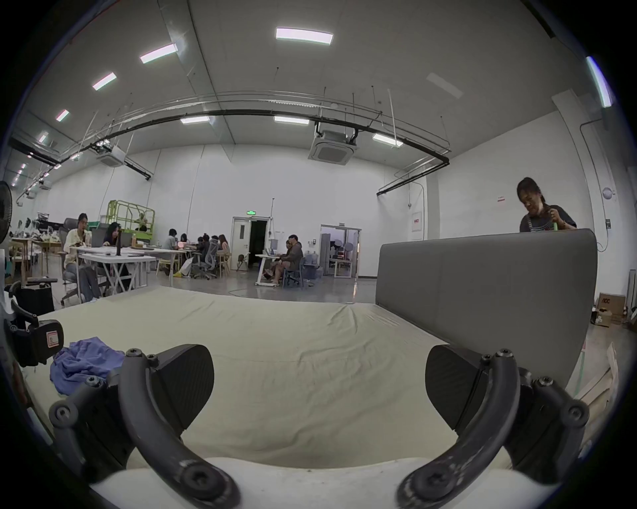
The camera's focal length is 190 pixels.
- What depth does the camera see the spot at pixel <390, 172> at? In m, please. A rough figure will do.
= 7.96
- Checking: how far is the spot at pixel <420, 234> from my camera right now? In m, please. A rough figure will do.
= 7.32
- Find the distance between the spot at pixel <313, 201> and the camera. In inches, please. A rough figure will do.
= 289
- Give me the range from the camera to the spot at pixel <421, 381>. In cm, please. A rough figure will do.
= 46
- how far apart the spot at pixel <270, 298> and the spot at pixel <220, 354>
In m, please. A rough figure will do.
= 3.01
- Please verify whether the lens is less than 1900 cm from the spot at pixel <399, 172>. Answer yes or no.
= Yes.
